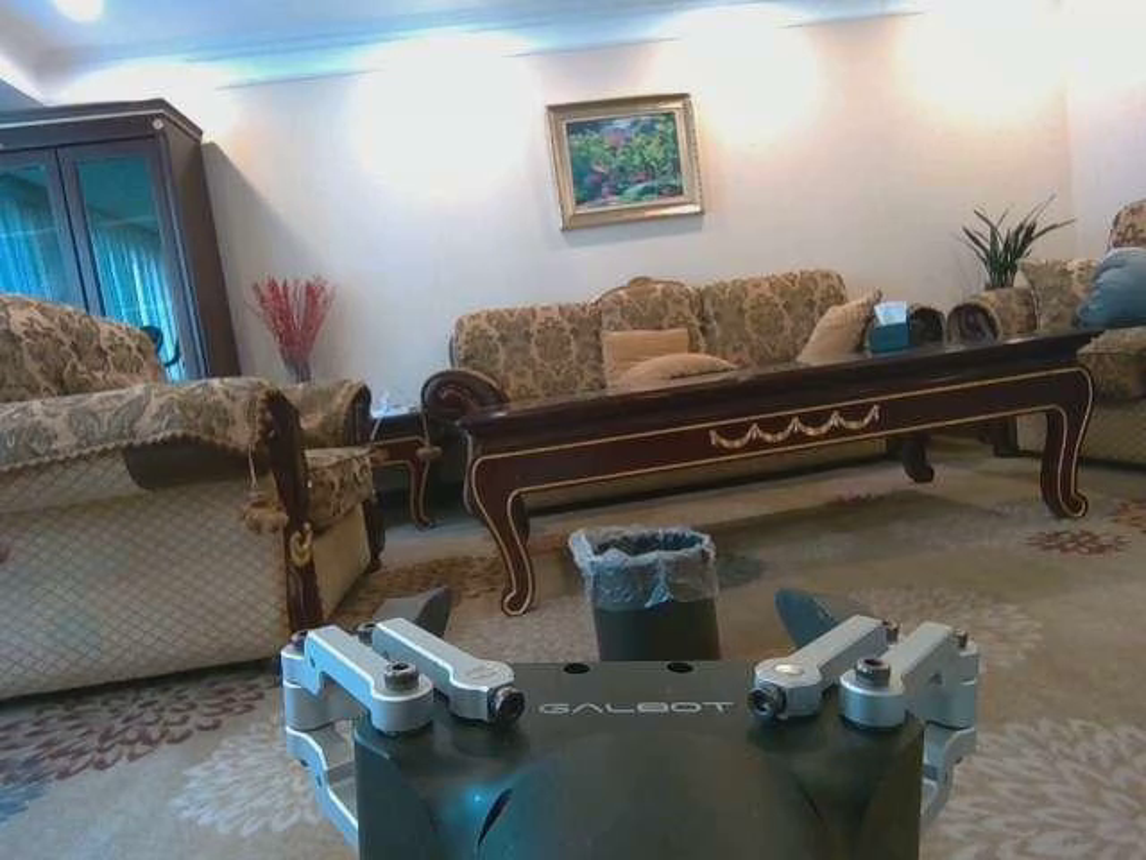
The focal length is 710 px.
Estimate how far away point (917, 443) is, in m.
2.558
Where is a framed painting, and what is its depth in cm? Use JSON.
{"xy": [627, 162], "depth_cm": 384.2}
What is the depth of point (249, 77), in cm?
364.8
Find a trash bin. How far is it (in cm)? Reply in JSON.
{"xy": [650, 577], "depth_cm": 113.6}
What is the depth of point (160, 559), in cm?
153.2
